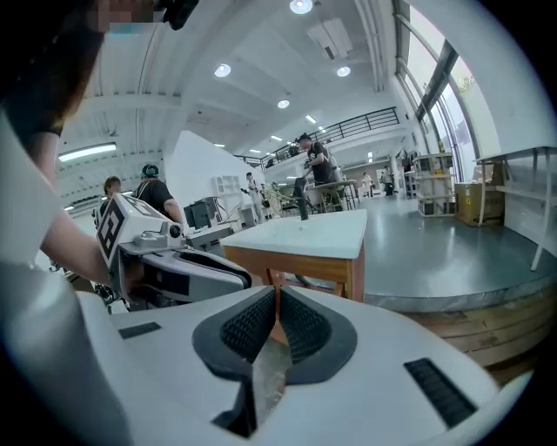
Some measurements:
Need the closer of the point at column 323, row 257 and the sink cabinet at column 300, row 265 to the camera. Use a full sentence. In the depth comparison of the point at column 323, row 257 and the sink cabinet at column 300, row 265, the closer one is the point at column 323, row 257.
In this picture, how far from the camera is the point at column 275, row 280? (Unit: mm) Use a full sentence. The z-distance from the camera to the point at column 275, row 280 is 498 mm.
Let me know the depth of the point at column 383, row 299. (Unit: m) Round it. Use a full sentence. The camera sees the point at column 383, row 299 at a depth of 0.55 m.
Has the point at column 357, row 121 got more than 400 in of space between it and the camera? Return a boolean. false
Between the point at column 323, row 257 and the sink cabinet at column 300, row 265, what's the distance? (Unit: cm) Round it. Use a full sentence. The straight-line distance between the point at column 323, row 257 and the sink cabinet at column 300, row 265 is 8 cm.
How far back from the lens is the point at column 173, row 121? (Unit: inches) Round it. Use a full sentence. From the lens, the point at column 173, row 121 is about 63 in away.
